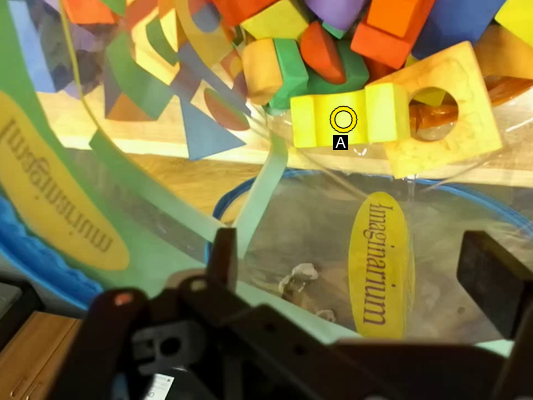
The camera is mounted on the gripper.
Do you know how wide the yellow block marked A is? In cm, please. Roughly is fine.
The yellow block marked A: about 4 cm.
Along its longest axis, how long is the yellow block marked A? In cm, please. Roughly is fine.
Approximately 8 cm.
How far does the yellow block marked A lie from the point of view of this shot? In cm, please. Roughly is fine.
About 29 cm.
